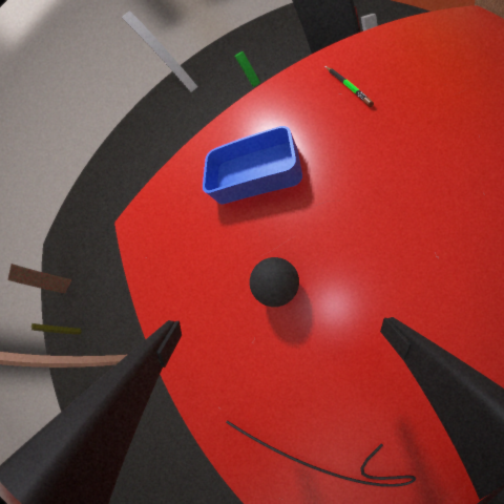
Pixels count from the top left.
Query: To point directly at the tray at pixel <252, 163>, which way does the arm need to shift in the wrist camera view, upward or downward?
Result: Up
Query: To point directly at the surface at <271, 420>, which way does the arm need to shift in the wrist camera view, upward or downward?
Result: Down
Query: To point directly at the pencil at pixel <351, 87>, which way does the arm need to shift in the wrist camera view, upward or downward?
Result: Up
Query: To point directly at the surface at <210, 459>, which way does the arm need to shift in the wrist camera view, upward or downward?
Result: Down
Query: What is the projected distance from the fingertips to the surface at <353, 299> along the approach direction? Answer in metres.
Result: 0.084 m
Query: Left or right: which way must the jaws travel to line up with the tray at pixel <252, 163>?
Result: Left
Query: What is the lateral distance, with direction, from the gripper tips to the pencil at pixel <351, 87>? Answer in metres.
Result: Right by 0.121 m
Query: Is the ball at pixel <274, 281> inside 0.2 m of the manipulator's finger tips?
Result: Yes
